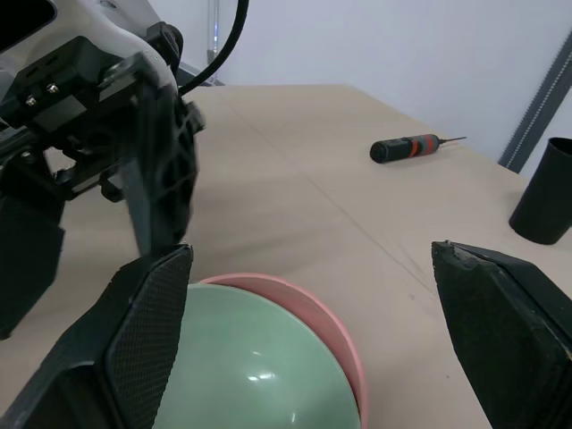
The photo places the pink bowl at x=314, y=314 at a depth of twenty-four centimetres.
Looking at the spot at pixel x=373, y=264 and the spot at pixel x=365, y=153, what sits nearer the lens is the spot at pixel x=373, y=264.
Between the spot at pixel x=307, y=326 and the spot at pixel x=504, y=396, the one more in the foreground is the spot at pixel x=504, y=396.
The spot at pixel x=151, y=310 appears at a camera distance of seven centimetres.
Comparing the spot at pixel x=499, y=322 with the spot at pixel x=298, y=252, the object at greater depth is the spot at pixel x=298, y=252.
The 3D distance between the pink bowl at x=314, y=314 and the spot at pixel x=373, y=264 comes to fourteen centimetres.
